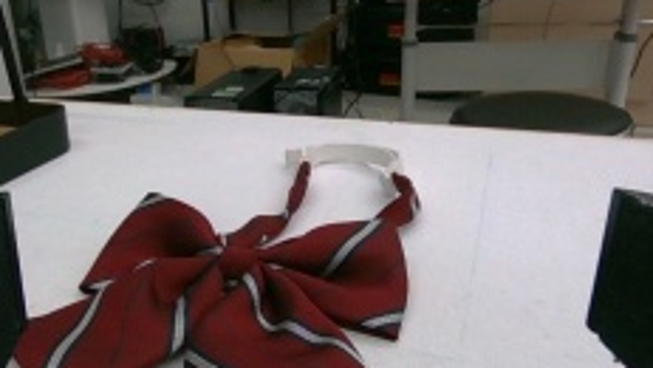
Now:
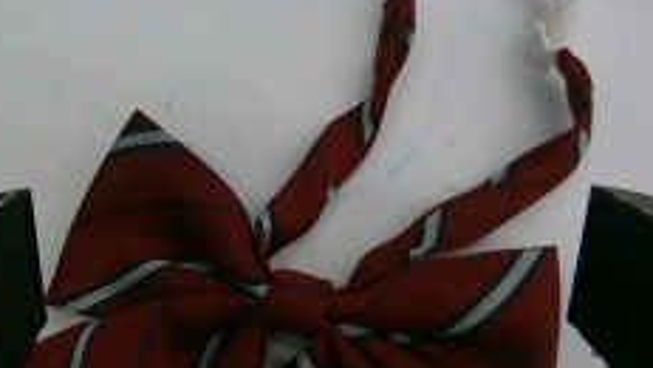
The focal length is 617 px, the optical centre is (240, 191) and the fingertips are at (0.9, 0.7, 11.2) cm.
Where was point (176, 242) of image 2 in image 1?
[168, 248]
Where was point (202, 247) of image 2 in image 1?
[184, 244]
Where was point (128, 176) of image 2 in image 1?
[141, 220]
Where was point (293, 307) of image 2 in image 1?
[236, 255]
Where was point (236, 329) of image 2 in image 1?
[203, 274]
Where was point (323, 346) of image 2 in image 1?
[259, 273]
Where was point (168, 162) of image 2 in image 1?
[165, 207]
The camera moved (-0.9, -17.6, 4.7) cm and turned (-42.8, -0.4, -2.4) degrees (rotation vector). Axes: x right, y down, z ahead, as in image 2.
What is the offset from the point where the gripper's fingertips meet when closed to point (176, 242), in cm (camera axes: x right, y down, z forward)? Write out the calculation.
In image 1: (168, 248)
Lens distortion: small
Without the rotation = (168, 248) rotated by (42.8, 0.4, 2.4) degrees = (164, -287)
Disparity in y = -287 − 242 = -529 px
Pixels from centre = -287 − 191 = -478 px
Depth = (focal length × move down − pixels from centre × move ahead) ÷ disparity = (617 × (-17.6) − (-478) × 4.7) ÷ (-529) = (-10859.2 − (-2246.6)) ÷ (-529) = -8612.6 ÷ (-529) = 16.3 cm
Right of the camera = (x − centre x) × depth ÷ focal length = (176 − 240) × 16.3 ÷ 617 = -1.7 cm
Down from the camera = (y − centre y) × depth ÷ focal length = (242 − 191) × 16.3 ÷ 617 = 1.3 cm
Offset = (right, down, depth) − fingertips = (-1.7, 1.3, 16.3) − (0.9, 0.7, 11.2) = (-2.6, 0.6, 5.1) cm
Would closing now pinch that exact spot? no
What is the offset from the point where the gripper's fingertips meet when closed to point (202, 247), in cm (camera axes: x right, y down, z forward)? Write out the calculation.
In image 1: (184, 244)
Lens distortion: small
Without the rotation = (184, 244) rotated by (42.8, 0.4, 2.4) degrees = (183, -292)
Disparity in y = -292 − 247 = -539 px
Pixels from centre = -292 − 191 = -483 px
Depth = (focal length × move down − pixels from centre × move ahead) ÷ disparity = (617 × (-17.6) − (-483) × 4.7) ÷ (-539) = (-10859.2 − (-2270.1)) ÷ (-539) = -8589.1 ÷ (-539) = 15.9 cm
Right of the camera = (x − centre x) × depth ÷ focal length = (202 − 240) × 15.9 ÷ 617 = -1.0 cm
Down from the camera = (y − centre y) × depth ÷ focal length = (247 − 191) × 15.9 ÷ 617 = 1.4 cm
Offset = (right, down, depth) − fingertips = (-1.0, 1.4, 15.9) − (0.9, 0.7, 11.2) = (-1.9, 0.7, 4.7) cm
Would closing now pinch that exact spot? no
